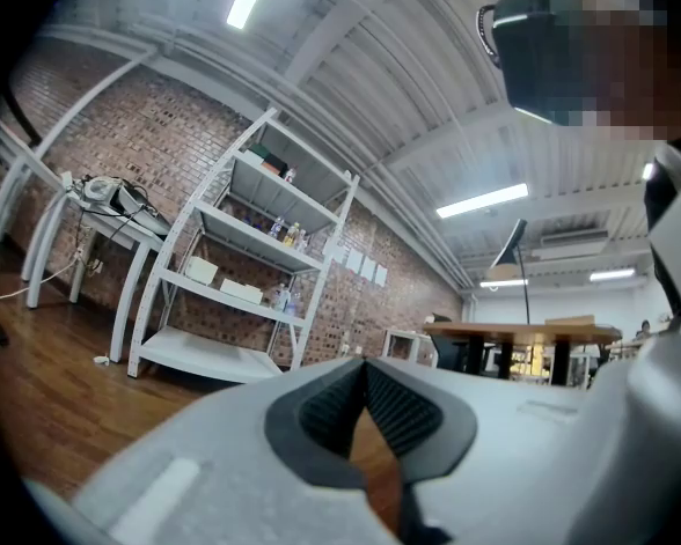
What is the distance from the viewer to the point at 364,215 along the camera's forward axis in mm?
2303

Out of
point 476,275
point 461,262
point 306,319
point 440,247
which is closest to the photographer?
point 306,319

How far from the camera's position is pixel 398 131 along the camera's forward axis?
5.497 feet

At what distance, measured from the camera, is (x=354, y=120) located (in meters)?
1.710

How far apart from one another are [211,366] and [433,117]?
2879 millimetres

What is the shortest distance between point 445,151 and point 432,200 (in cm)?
89.1

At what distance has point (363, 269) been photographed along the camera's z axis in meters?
2.214

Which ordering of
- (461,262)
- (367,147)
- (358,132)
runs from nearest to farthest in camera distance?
(358,132) < (367,147) < (461,262)

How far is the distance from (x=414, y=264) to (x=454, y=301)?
2186 mm

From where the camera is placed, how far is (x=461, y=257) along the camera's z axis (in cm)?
354.1

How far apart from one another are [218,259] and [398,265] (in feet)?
7.753

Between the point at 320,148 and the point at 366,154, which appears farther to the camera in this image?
the point at 320,148

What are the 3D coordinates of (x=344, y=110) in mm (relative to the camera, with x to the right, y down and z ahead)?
(15, -1904, 1614)

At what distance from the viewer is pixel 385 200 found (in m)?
2.503

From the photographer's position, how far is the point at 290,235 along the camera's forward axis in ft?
3.766

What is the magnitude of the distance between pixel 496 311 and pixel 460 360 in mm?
3902

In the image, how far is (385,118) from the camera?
1.583 meters

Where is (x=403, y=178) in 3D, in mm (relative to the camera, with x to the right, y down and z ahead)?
(905, -1378, 2271)

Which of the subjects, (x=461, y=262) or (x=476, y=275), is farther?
(x=476, y=275)

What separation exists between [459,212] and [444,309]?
2546mm

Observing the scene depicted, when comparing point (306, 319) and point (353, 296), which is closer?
point (306, 319)

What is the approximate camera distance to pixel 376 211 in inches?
96.81

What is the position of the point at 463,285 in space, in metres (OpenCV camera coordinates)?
(3.336, 0.351, 4.093)
